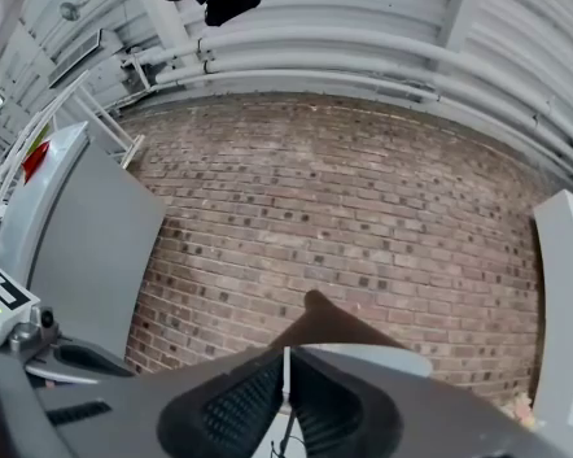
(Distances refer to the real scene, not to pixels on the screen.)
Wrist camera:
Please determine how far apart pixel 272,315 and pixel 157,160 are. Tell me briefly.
123.4 cm or so.
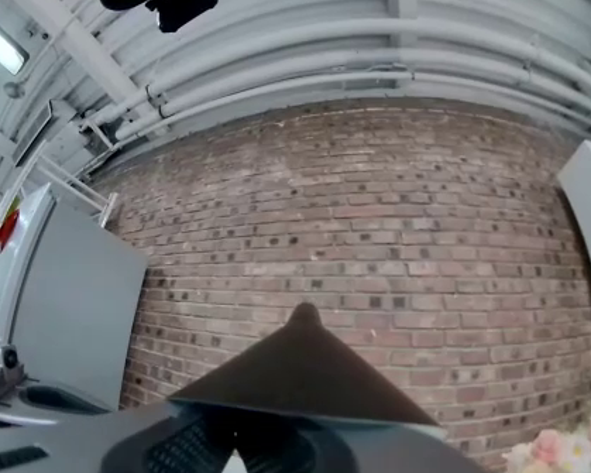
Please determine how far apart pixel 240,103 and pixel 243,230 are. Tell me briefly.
105.4 cm or so.
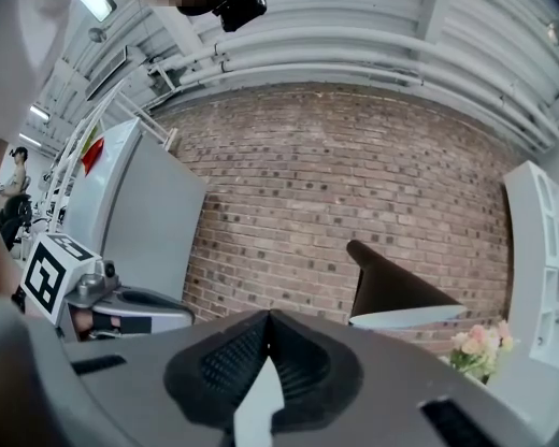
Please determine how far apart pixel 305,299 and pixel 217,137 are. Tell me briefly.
125.2 cm or so.
